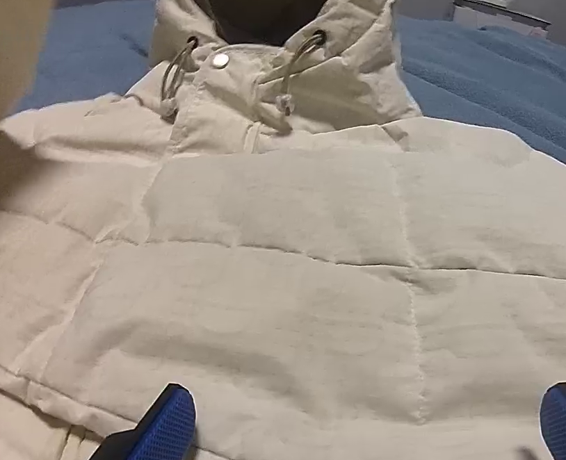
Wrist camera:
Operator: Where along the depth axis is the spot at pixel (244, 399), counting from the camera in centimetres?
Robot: 13.4 cm.
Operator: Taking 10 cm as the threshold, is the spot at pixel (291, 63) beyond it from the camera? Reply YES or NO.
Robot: YES.
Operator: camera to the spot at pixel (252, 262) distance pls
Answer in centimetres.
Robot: 17.2 cm.
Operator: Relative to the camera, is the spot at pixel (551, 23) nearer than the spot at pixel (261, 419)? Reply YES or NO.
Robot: NO.
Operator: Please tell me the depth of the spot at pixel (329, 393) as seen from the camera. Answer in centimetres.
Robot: 13.4 cm.
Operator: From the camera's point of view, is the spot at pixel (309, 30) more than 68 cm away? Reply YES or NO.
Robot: NO.
